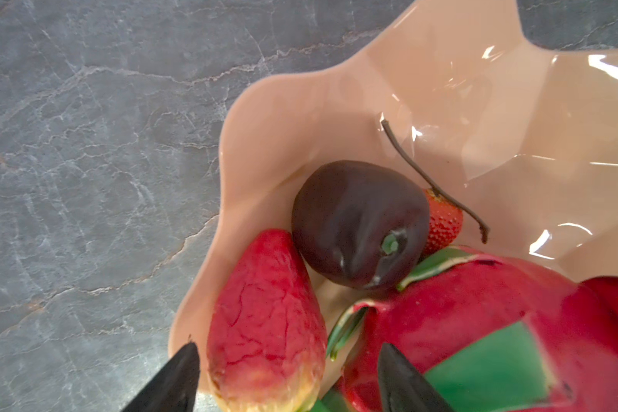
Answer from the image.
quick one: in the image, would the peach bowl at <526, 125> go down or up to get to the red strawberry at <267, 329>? down
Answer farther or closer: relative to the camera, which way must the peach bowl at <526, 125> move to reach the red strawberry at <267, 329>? closer
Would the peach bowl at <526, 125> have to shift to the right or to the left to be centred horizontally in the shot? left
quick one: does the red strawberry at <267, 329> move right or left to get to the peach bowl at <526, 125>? right
